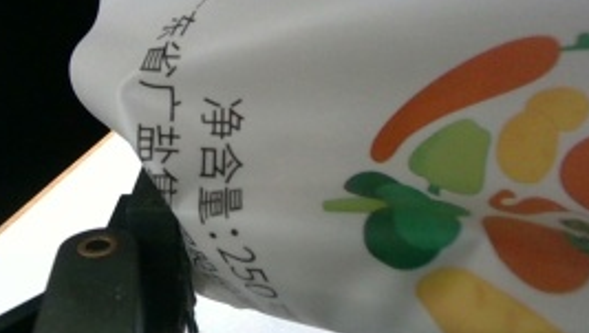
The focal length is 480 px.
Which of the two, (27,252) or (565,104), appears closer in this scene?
(565,104)

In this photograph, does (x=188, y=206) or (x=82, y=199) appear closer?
(x=188, y=206)

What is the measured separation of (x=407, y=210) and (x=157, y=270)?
4.3 cm

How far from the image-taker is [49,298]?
63mm

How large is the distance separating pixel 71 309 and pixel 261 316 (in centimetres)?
20.3

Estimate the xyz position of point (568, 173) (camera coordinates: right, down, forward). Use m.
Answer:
(0.031, 0.001, 0.060)

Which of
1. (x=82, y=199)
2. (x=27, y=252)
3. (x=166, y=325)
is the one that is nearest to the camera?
(x=166, y=325)

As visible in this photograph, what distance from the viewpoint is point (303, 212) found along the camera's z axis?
69mm

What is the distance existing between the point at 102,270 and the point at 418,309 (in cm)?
4.5

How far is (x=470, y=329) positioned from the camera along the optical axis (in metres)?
0.065

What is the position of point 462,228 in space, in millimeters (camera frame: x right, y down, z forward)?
(21, 8, 66)

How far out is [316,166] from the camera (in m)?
0.068

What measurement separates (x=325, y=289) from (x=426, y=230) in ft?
0.054

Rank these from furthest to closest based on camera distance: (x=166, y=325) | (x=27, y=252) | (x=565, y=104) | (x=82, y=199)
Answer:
1. (x=82, y=199)
2. (x=27, y=252)
3. (x=166, y=325)
4. (x=565, y=104)

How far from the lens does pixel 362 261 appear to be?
6.8 cm

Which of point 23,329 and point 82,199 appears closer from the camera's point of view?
point 23,329

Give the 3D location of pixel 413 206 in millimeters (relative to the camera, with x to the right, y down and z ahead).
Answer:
(15, 5, 67)

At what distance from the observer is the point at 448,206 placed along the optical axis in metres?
0.066

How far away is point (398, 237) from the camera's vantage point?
67mm

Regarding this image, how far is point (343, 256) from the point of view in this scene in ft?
0.225

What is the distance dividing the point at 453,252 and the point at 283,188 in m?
0.024

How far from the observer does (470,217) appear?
0.066 metres
